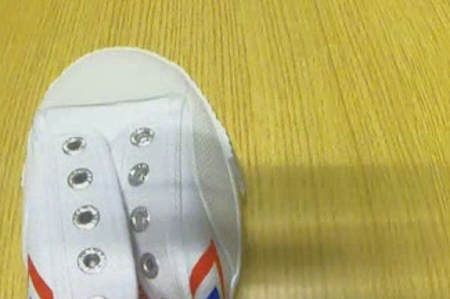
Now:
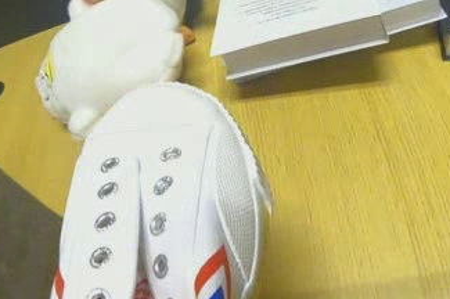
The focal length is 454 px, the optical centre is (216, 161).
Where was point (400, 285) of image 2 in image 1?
hidden
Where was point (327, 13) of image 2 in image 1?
out of view
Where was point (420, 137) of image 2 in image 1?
[162, 0]
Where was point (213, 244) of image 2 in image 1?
moved
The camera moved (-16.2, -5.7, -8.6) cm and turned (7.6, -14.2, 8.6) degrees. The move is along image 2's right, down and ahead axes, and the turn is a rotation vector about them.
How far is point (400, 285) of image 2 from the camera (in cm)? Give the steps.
Same point in image 1: hidden, so can't triangulate
Depth by eye ≈ 31.1 cm
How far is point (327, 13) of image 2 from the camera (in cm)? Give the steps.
Same point in image 1: out of view, so can't triangulate
Depth by eye ≈ 38.7 cm
